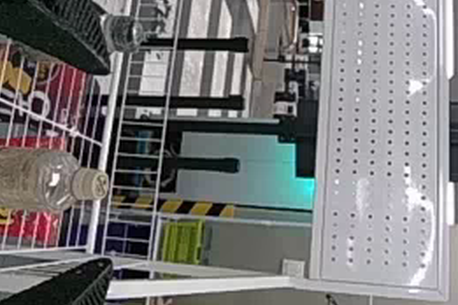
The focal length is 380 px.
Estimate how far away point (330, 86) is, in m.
0.592
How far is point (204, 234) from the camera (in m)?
1.991
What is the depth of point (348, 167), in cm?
56.7
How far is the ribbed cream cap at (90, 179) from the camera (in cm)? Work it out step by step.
Physical span ~ 2.9 cm
Edge pixels: (90, 169), (90, 198)
Span in the image = 198 - 169 = 29 px
Depth = focal length * physical span / span in the image = 380 * 2.9 / 29 = 38.0 cm
